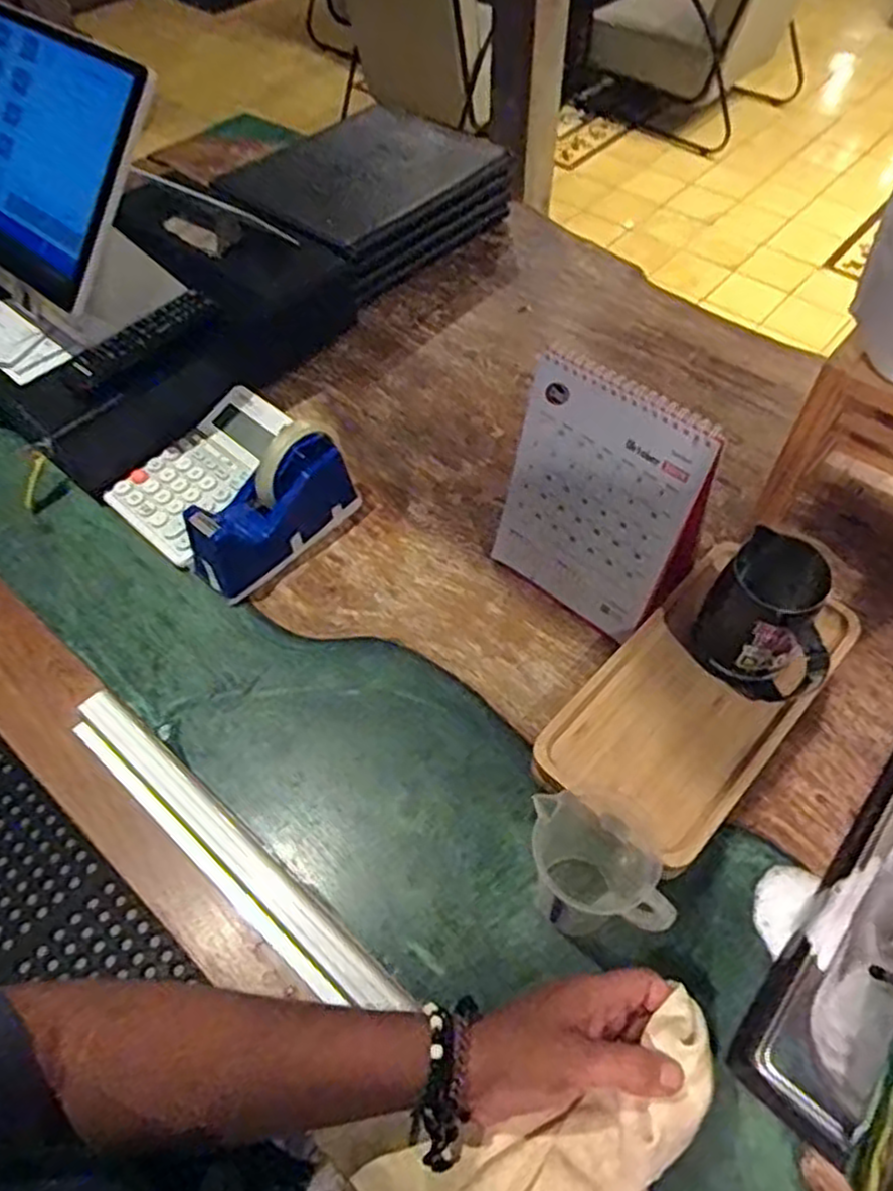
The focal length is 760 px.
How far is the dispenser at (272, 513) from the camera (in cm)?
70.1
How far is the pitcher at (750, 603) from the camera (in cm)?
57.0
